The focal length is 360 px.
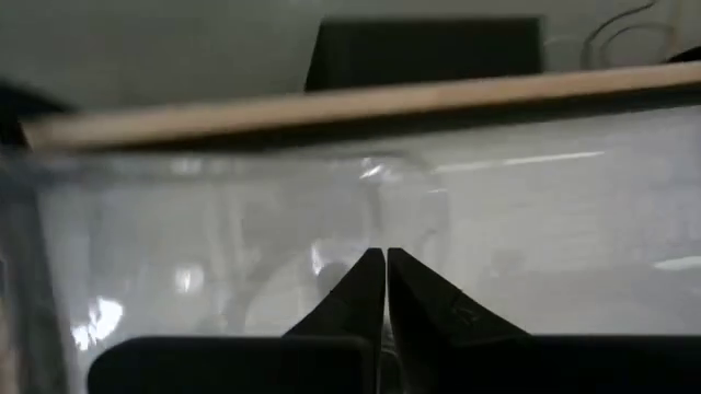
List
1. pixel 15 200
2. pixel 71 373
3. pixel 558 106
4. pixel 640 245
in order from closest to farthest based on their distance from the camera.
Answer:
pixel 15 200, pixel 71 373, pixel 558 106, pixel 640 245

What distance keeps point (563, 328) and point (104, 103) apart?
17.75 inches

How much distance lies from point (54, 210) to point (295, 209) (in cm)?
18.1

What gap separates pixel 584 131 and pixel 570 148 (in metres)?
0.02

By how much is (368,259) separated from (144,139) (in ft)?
0.78

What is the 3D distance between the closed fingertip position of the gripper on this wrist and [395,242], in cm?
20.4

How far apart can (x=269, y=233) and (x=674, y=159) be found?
403 mm

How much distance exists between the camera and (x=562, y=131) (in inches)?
13.10

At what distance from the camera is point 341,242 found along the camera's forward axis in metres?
0.30

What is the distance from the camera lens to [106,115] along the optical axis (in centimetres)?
26.7

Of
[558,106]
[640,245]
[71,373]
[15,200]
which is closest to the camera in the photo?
[15,200]

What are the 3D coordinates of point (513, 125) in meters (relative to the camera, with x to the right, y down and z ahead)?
(0.146, -0.069, 0.324)

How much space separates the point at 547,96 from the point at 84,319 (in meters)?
0.42

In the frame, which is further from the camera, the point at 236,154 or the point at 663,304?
the point at 663,304

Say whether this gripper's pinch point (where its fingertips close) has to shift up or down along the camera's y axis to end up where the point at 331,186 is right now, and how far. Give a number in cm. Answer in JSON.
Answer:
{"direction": "up", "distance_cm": 3.1}

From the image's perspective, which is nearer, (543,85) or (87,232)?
(87,232)

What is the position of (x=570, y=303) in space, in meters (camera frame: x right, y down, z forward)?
(0.209, 0.100, 0.340)

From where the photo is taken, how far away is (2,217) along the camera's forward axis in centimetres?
24.3

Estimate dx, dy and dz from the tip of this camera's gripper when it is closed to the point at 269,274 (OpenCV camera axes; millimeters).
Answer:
(-80, 42, 185)

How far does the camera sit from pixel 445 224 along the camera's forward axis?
317 mm

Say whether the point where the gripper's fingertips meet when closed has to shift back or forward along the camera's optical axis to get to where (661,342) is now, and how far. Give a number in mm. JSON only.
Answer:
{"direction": "back", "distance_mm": 74}

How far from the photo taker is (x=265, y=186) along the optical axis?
29.1 centimetres

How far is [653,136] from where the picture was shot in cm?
34.9

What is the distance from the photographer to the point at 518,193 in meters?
0.33

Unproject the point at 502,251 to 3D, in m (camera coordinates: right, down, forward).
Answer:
(0.137, 0.047, 0.327)

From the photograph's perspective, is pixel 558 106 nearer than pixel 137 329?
No

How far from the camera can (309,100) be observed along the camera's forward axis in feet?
0.93
